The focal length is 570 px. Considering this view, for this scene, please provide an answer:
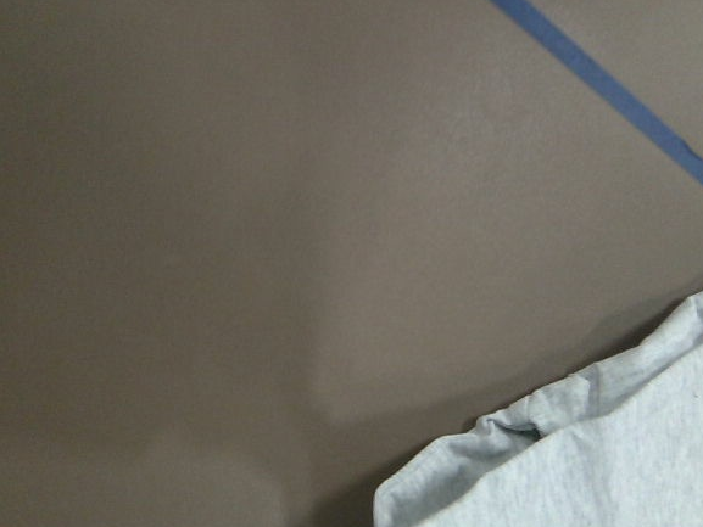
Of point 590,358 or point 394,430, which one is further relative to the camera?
point 590,358

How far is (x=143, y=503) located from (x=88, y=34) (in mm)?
143

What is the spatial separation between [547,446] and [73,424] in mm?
159

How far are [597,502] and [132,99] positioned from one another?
0.216 metres

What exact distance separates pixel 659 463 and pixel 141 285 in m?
0.207

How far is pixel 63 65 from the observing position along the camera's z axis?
16.8cm

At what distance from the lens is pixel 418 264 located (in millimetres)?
208

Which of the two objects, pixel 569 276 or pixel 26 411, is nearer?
pixel 26 411

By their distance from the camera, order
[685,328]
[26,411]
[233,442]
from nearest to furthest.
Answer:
[26,411] → [233,442] → [685,328]

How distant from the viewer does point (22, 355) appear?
16.1 cm

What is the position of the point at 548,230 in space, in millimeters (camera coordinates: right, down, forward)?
(80, -13, 229)

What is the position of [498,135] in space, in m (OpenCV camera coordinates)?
(0.058, -0.050, 0.222)

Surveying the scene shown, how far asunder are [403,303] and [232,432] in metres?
0.074

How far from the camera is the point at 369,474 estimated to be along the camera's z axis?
7.70 inches

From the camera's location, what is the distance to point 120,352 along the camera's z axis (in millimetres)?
170

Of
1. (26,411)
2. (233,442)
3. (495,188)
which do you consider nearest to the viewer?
(26,411)

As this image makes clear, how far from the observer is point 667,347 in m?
0.237

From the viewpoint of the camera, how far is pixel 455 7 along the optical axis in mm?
218

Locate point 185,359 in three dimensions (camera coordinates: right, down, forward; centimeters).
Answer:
(-5.2, 3.0, 17.7)

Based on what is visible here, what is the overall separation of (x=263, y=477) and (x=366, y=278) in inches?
2.94

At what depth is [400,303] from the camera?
20.5cm

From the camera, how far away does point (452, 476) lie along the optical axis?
0.195m

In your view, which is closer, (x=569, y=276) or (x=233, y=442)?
(x=233, y=442)
